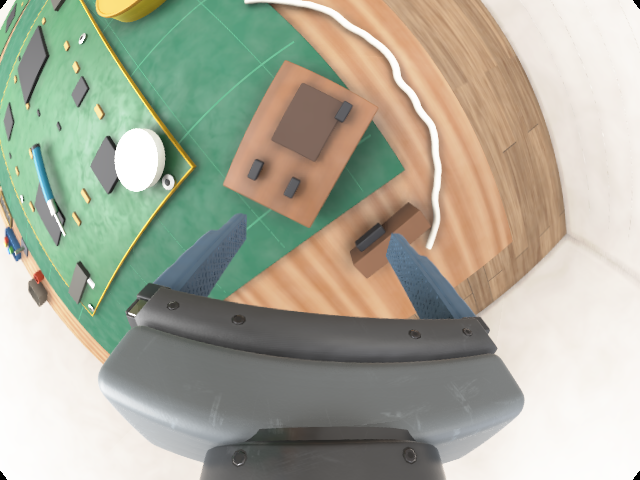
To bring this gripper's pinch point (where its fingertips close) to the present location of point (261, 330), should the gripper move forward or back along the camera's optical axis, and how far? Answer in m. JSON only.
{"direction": "back", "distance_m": 0.142}

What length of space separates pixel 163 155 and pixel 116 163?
97 millimetres

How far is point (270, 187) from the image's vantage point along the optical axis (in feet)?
0.950

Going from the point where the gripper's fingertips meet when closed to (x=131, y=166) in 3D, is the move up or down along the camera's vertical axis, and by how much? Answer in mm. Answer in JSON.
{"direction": "up", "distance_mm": 112}

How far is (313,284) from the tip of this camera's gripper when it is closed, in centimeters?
23.4

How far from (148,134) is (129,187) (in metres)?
0.094

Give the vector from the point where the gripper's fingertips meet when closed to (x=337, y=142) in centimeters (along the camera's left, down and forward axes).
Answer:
(-2.2, -11.4, 6.1)

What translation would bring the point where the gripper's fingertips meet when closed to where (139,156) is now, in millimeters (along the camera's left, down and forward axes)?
(274, -124, 65)

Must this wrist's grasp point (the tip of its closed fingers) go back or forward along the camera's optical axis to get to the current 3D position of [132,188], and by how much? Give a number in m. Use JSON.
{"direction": "forward", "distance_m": 0.083}

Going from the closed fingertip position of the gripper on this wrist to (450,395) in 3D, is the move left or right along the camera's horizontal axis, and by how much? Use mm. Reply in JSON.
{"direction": "right", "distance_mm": 36}

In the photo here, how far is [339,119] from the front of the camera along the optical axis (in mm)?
247

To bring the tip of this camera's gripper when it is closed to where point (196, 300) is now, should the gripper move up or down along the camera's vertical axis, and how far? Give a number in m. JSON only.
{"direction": "down", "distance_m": 0.025}

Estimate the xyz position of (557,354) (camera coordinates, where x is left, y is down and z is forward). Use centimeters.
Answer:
(-140.0, 67.5, 77.2)

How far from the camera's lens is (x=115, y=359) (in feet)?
0.133

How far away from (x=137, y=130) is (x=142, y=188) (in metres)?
0.092

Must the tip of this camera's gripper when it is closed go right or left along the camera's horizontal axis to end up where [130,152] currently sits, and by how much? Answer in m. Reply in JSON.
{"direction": "left", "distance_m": 0.294}

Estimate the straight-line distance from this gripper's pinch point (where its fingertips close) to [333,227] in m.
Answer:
0.178

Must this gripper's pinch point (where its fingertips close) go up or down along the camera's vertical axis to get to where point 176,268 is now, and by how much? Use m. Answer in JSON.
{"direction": "down", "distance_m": 0.018}

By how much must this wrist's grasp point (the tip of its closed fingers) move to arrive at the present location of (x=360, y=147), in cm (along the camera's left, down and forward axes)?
(-6.1, -13.2, 11.9)

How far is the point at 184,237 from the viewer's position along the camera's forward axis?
37.8 centimetres
